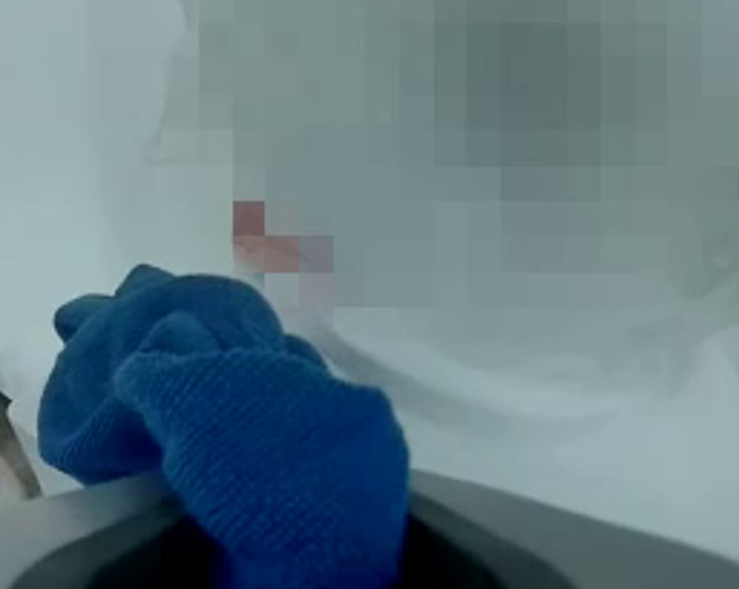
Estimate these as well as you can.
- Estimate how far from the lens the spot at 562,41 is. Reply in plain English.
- Looking through the camera, the spot at 562,41 is about 21.3 centimeters away.
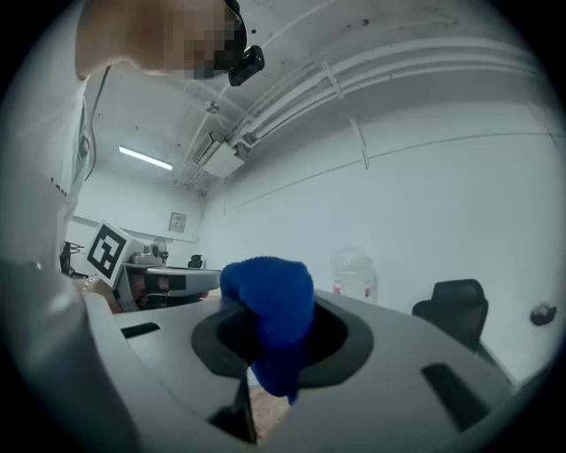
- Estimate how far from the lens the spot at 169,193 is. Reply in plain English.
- Looking through the camera, the spot at 169,193 is about 301.5 centimeters away.
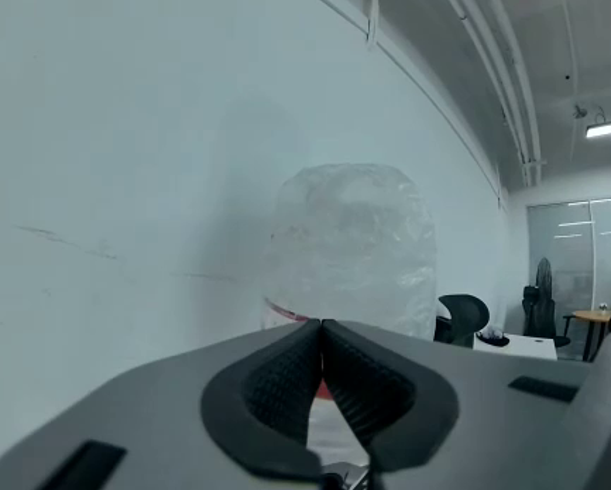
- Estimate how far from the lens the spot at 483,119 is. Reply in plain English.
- Looking through the camera, the spot at 483,119 is about 155.7 centimeters away.
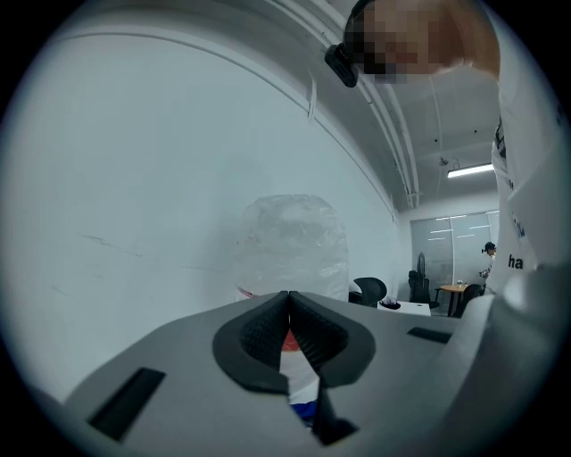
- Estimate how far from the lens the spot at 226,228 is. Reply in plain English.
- Looking through the camera, the spot at 226,228 is about 34.4 centimeters away.
